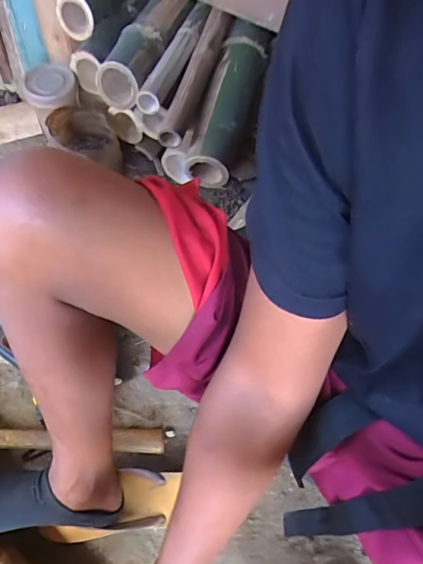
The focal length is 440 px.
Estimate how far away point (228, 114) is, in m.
0.807
